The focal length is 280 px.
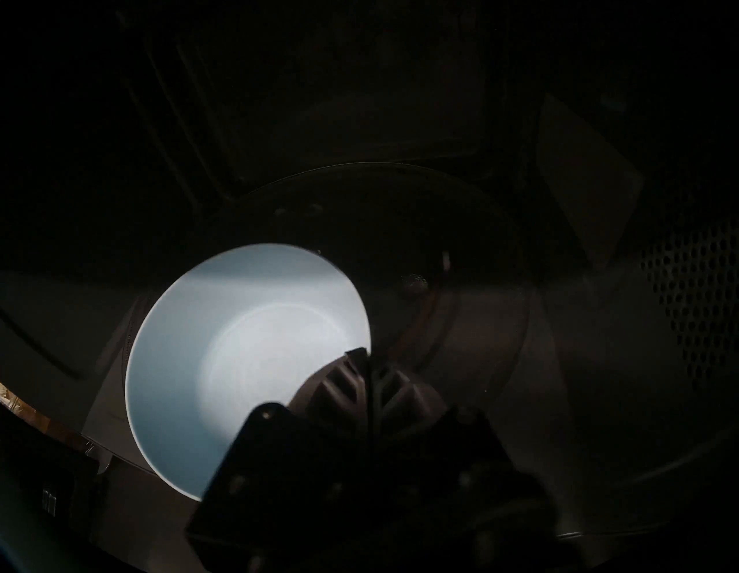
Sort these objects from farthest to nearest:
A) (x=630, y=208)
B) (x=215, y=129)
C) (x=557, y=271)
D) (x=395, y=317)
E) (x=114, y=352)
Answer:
1. (x=215, y=129)
2. (x=114, y=352)
3. (x=395, y=317)
4. (x=557, y=271)
5. (x=630, y=208)

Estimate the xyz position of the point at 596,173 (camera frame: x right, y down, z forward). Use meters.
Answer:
(0.101, -0.047, 0.108)

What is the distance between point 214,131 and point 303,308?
0.957 feet

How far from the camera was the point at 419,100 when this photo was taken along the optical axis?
285 millimetres

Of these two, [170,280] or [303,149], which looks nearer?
[170,280]

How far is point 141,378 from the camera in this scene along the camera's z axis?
125 mm

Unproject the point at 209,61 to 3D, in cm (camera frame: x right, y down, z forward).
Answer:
(-17.1, -23.6, 26.0)

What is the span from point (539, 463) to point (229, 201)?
39.0 cm

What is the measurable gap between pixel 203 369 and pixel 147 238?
0.196 m

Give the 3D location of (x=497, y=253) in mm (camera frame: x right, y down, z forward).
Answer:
(98, -20, 205)

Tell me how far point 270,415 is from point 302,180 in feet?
1.029

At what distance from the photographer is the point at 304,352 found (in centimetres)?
15.4

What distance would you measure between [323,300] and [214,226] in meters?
0.225

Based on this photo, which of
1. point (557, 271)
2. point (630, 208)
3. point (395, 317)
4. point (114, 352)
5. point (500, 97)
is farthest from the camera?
point (500, 97)

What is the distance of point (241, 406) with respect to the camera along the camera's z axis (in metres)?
0.146

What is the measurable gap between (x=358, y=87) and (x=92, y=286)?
1.050 ft

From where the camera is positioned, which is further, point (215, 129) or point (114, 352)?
point (215, 129)

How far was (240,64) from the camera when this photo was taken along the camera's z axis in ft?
0.871

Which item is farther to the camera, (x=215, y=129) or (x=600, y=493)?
(x=215, y=129)

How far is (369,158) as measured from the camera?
13.33 inches

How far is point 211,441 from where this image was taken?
133 mm

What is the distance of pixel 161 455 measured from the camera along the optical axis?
0.360 ft

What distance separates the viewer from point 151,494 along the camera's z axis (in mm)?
173
